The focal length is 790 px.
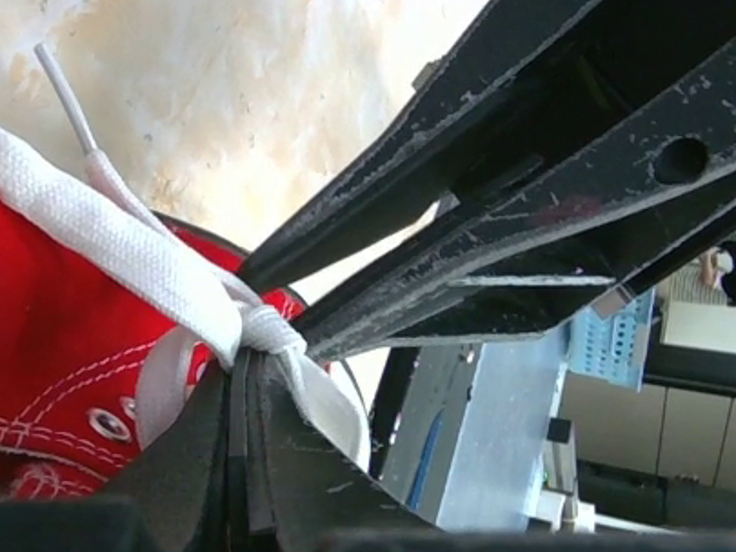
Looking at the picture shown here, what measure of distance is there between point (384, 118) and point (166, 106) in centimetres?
17.0

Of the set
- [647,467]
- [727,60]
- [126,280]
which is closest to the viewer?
[126,280]

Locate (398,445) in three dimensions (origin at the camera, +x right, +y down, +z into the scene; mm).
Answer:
(15, 93, 438)

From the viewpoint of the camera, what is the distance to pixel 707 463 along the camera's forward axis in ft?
15.086

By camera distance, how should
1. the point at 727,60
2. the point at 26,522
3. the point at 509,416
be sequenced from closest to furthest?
the point at 26,522 < the point at 727,60 < the point at 509,416

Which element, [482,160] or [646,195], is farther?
[482,160]

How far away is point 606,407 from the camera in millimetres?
4783

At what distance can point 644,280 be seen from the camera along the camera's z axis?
0.200 meters

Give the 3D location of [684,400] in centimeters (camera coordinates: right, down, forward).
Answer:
(169.1, 67.9, 459.6)

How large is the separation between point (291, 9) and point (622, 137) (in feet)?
0.504

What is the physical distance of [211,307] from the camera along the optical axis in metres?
0.127

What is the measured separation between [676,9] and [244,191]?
0.450 feet

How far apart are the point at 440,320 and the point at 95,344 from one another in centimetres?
7.6

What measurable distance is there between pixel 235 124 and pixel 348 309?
0.365ft

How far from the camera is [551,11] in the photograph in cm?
15.3

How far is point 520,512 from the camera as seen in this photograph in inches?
34.64

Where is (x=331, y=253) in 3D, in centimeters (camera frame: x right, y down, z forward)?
(-0.8, -0.5, 16.5)

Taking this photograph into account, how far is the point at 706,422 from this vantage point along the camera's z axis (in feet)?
14.980

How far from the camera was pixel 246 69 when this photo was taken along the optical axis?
242 millimetres

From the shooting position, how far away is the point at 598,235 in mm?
183

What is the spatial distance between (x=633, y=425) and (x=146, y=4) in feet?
16.006

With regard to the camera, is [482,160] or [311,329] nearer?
[311,329]

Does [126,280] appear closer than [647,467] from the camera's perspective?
Yes
